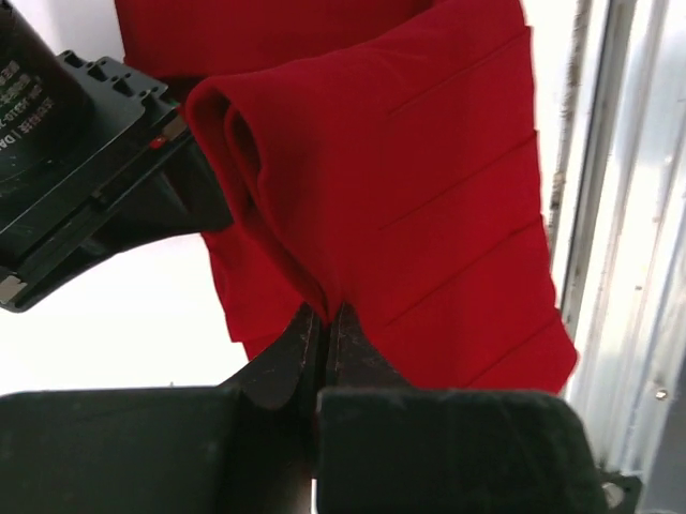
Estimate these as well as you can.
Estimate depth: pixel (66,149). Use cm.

around 13.9 cm

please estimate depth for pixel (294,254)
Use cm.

around 12.3 cm

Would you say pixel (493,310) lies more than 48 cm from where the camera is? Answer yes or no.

no

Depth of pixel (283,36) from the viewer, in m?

around 0.225 m

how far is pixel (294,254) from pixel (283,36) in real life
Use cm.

around 15.9 cm

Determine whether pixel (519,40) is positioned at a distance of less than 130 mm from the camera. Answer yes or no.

no

